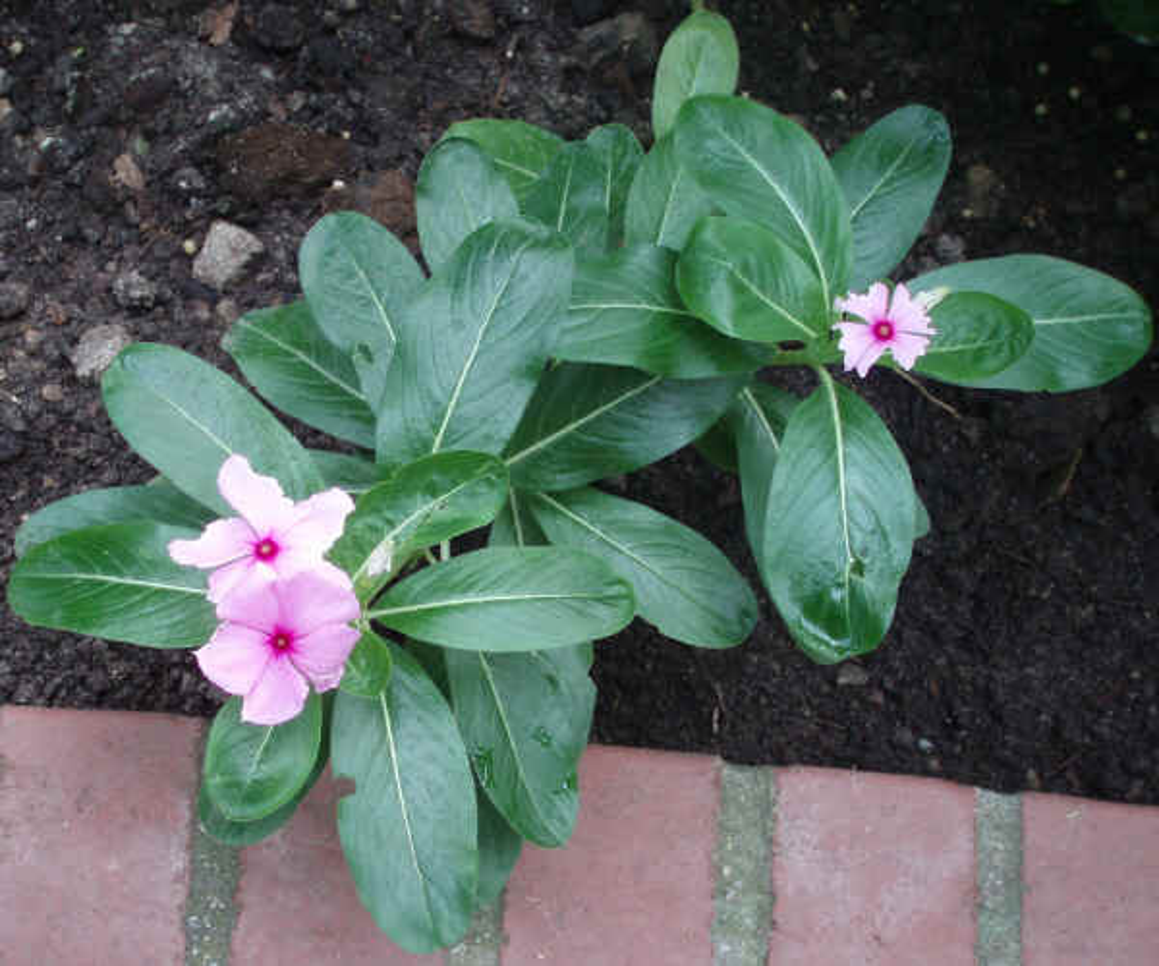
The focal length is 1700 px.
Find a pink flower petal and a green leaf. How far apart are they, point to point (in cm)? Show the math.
Pink flower petal: at (215, 543), depth ≈ 36.7 cm
Green leaf: at (408, 808), depth ≈ 43.0 cm
Offset in the image plane ≈ 7.8 cm
Depth offset = 43.0 − 36.7 = 6.3 cm
Total distance = √(offset in the image plane² + depth offset²) = √(7.8² + 6.3²) = 10.0 cm
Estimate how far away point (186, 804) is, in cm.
50.9
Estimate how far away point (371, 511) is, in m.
0.416
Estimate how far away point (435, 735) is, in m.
0.435
